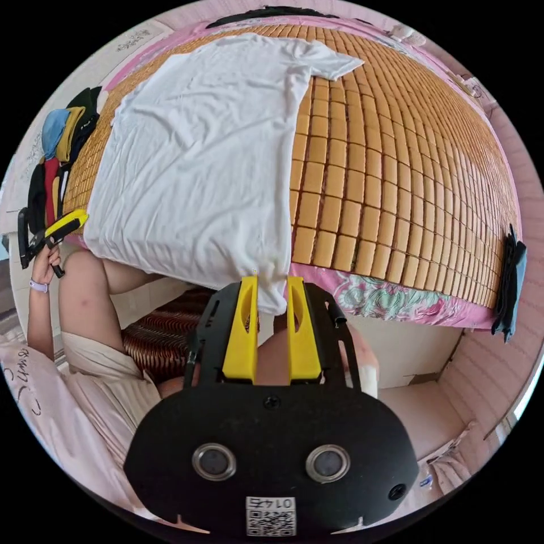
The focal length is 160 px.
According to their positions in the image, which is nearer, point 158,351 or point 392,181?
point 392,181

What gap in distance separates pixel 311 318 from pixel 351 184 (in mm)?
177

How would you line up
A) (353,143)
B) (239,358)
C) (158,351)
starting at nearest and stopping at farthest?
(239,358) < (353,143) < (158,351)

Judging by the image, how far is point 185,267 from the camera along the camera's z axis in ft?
0.74

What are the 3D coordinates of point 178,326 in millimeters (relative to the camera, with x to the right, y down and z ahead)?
(-244, 129, 363)

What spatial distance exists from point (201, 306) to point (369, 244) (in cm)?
45.9

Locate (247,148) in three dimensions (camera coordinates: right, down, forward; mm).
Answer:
(-33, -171, 169)

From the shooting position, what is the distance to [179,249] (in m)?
0.20

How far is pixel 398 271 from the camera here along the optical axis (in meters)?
0.17

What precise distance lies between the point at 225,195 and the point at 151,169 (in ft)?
0.54

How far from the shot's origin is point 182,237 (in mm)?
199

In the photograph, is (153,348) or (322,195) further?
(153,348)

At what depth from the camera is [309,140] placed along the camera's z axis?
161 millimetres

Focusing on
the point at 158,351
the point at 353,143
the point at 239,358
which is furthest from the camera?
the point at 158,351

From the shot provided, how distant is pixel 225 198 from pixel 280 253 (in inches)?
3.97

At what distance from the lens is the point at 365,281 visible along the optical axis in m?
0.19

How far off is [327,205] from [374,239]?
2.85 inches

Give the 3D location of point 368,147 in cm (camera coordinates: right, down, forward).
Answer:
(13.2, -17.8, 14.9)

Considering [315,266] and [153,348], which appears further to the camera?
[153,348]

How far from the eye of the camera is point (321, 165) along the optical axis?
165mm

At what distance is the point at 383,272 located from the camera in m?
0.18

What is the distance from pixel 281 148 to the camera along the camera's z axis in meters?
0.16

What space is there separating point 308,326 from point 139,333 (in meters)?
0.48
